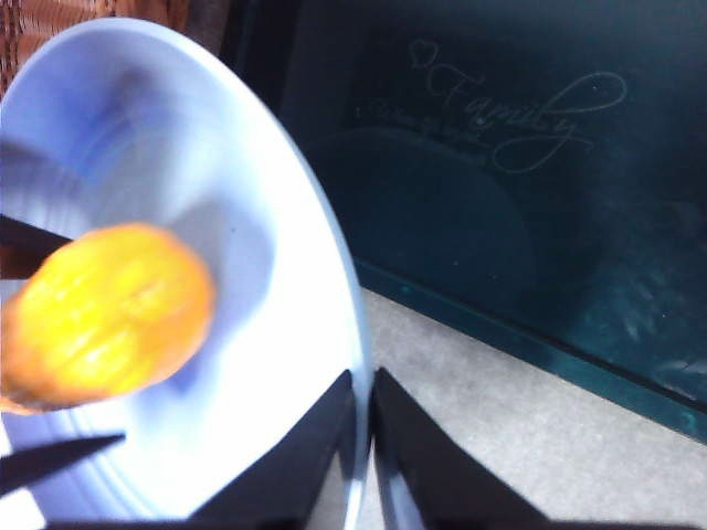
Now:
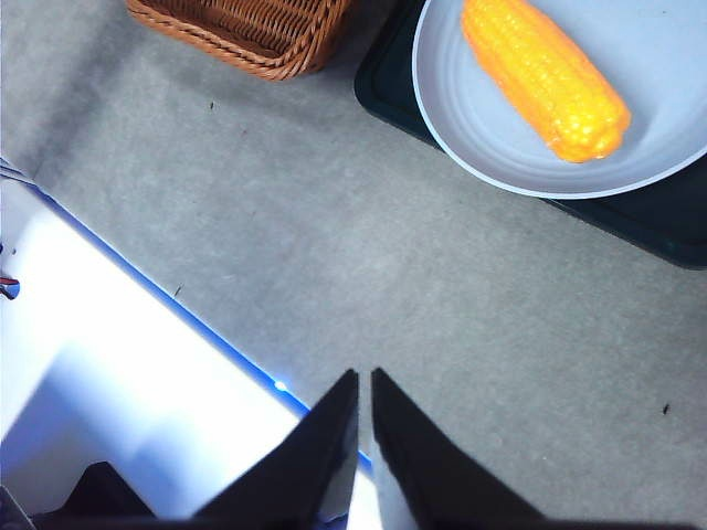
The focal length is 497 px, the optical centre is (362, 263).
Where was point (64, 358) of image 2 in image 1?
out of view
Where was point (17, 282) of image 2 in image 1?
out of view
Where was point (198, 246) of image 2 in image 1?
hidden
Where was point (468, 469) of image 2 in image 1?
on the gripper
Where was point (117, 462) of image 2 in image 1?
out of view
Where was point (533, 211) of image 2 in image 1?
[469, 355]
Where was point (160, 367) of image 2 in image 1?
out of view
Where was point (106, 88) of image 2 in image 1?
out of view
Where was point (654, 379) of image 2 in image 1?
out of view
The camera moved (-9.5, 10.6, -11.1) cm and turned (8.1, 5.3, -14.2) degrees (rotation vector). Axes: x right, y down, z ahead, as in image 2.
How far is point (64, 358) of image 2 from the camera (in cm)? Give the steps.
Same point in image 1: out of view, so can't triangulate
Depth by eye ≈ 43.0 cm
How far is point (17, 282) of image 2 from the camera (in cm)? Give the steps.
Same point in image 1: out of view, so can't triangulate
Depth by eye ≈ 46.7 cm
